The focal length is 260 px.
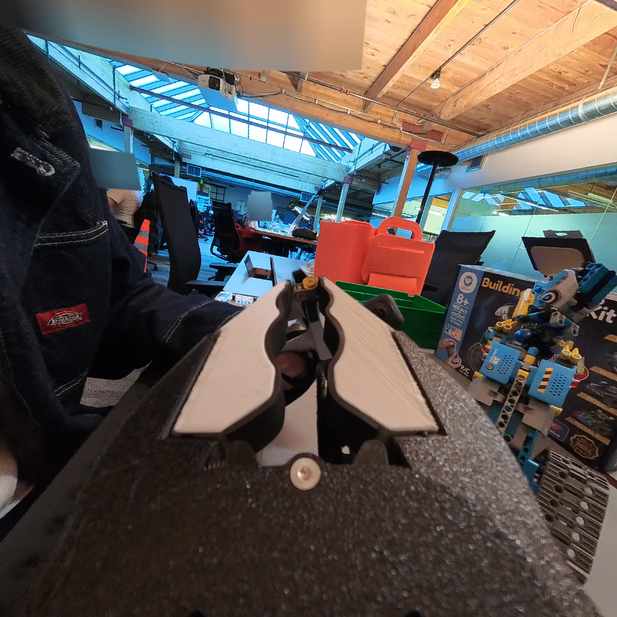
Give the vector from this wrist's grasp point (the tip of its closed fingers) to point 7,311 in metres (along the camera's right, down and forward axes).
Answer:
(-0.212, 0.017, 0.031)

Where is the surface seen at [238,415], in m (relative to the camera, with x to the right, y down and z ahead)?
(-0.018, 0.028, 0.067)

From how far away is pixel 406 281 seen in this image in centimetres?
85.4

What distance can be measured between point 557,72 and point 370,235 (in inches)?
176.96

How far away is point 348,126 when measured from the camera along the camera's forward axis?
4656mm

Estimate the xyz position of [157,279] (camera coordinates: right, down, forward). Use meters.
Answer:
(-1.759, -0.340, 3.025)

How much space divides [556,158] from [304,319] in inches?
208.78

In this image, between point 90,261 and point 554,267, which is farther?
point 554,267

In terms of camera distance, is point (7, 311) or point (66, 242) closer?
point (7, 311)

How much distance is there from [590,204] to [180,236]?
204.65 inches

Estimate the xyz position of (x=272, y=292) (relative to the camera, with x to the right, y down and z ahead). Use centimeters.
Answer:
(-1.7, -0.7, 11.9)

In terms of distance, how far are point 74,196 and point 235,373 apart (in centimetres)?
27.1

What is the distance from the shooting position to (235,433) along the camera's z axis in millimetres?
64

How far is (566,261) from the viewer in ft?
5.341

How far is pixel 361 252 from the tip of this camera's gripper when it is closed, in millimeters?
690

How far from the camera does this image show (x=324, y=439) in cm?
18.1

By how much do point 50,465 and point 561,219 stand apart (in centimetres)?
542.1

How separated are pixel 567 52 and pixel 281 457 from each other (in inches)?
176.29

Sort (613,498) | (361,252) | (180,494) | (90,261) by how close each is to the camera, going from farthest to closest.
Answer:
1. (361,252)
2. (613,498)
3. (90,261)
4. (180,494)

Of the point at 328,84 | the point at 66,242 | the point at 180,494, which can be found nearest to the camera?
the point at 180,494

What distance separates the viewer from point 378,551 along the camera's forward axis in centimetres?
4.2

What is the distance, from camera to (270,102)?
441.8cm

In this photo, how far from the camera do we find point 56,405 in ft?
0.730

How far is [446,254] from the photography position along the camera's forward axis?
1.403 metres

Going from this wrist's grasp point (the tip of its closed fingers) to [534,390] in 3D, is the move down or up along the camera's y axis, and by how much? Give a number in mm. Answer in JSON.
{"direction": "down", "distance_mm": 90}

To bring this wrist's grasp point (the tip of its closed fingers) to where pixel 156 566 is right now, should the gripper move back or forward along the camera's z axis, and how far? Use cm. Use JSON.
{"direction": "back", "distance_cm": 11.2}

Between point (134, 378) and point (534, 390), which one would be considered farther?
point (134, 378)
